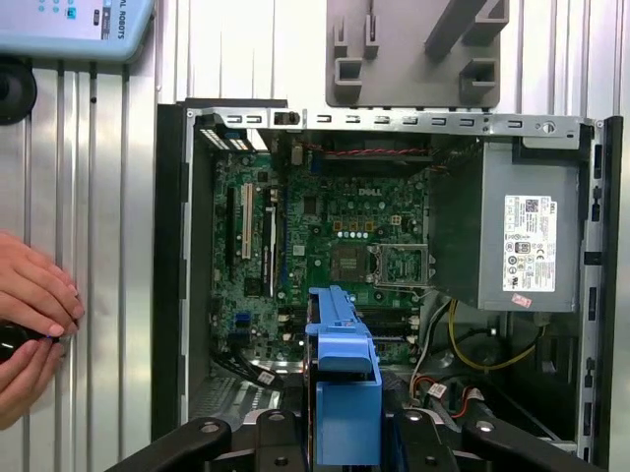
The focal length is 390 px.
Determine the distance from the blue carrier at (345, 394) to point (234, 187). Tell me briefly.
Taking depth into account, the blue carrier at (345, 394) and point (234, 187) are 14.3 inches apart.

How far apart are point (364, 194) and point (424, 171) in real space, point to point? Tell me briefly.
The distance of point (364, 194) from point (424, 171) is about 2.9 inches.

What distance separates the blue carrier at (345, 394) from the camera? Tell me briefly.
The estimated depth of the blue carrier at (345, 394) from the camera is 4.9 inches.

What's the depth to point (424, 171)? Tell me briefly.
Looking through the camera, point (424, 171) is about 17.9 inches away.

